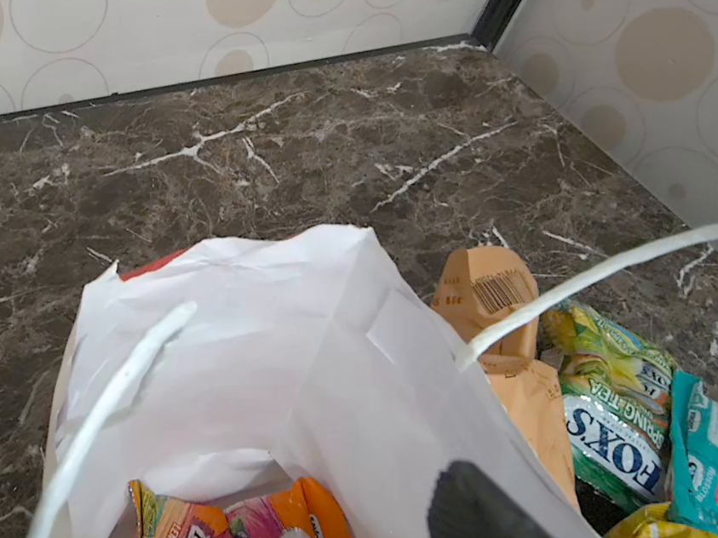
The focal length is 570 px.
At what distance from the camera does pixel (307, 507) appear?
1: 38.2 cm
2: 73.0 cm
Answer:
1
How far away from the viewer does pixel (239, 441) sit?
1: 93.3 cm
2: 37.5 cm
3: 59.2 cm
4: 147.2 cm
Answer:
2
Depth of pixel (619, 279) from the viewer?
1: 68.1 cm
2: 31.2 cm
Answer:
1
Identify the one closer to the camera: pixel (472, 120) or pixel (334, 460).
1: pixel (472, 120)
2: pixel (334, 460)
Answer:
2
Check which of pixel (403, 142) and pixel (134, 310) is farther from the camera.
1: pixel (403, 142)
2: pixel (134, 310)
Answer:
1
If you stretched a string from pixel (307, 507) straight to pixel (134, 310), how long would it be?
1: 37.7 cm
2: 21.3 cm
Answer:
2
